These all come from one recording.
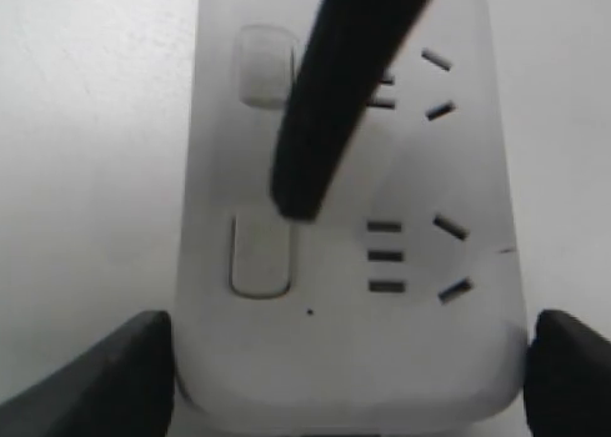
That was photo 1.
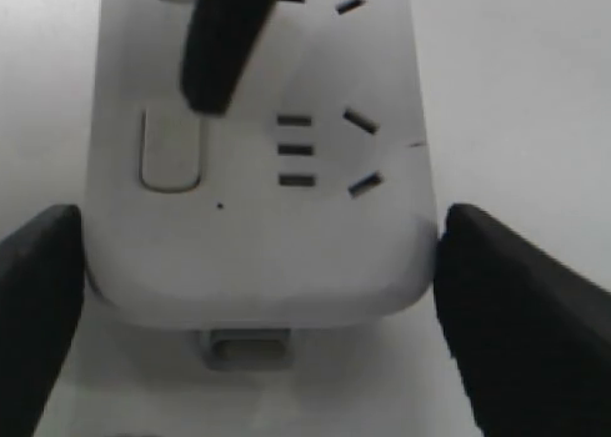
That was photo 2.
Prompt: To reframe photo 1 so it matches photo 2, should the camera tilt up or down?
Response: down

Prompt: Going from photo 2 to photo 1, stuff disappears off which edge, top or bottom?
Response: bottom

